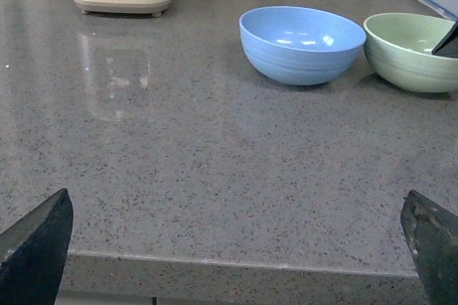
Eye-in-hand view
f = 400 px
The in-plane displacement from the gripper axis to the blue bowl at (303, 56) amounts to 9.1 cm to the right and 6.3 cm down.
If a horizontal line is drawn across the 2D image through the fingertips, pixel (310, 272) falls below it.
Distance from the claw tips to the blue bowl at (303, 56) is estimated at 29.4 cm.
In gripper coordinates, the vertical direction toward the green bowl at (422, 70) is down.
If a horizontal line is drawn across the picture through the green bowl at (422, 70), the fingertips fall below it.
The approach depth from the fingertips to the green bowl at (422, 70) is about 27.6 cm.
